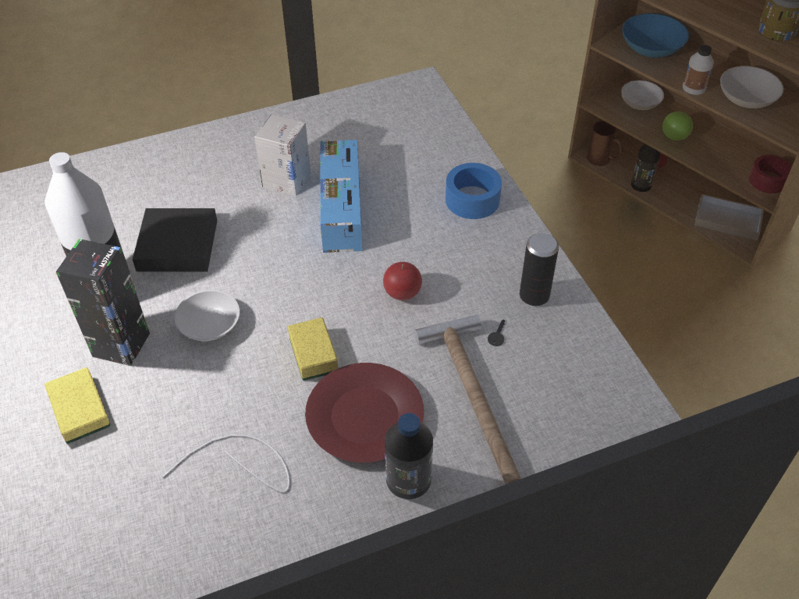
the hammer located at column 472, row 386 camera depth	1.47 meters
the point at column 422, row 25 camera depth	3.28 meters
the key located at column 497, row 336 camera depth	1.56 meters
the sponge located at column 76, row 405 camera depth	1.44 meters
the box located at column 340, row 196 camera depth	1.68 meters
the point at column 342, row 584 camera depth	0.97 meters
